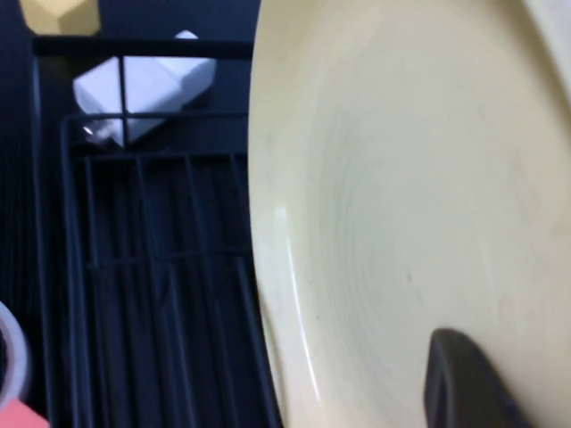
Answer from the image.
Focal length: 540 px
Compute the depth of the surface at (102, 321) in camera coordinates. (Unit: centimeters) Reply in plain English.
I'd say 30.2 centimeters.
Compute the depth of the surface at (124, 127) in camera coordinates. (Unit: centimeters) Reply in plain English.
I'd say 34.8 centimeters.
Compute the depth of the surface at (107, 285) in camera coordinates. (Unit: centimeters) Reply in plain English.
I'd say 31.1 centimeters.
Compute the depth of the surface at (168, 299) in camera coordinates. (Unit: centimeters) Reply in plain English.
I'd say 31.6 centimeters.
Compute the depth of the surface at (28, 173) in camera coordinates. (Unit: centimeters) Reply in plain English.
I'd say 34.0 centimeters.
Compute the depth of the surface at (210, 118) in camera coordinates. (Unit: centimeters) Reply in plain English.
I'd say 38.4 centimeters.
